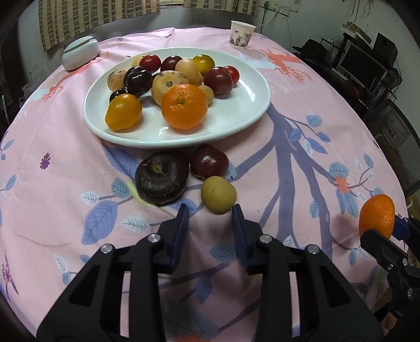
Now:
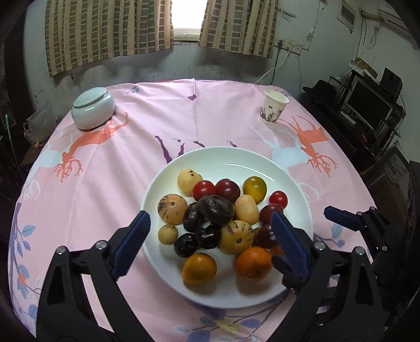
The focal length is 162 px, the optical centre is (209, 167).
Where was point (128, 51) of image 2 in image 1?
[116, 16]
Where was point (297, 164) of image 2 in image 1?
[261, 68]
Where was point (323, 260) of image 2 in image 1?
on the gripper
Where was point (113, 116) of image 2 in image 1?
[97, 57]
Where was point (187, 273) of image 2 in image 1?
[109, 109]
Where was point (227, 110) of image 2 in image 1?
[198, 40]
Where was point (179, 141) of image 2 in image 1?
hidden
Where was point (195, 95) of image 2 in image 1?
[170, 34]
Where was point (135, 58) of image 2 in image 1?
[123, 23]
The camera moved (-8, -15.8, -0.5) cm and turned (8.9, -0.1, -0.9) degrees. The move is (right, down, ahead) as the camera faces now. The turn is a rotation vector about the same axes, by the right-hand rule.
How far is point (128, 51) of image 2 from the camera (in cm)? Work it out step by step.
Same point in image 1: (116, 16)
Lens distortion: too large to triangulate
Estimated depth ~ 60.6 cm
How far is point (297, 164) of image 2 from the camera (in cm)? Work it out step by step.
Same point in image 1: (261, 68)
Lens distortion: too large to triangulate
Estimated depth ~ 32.6 cm
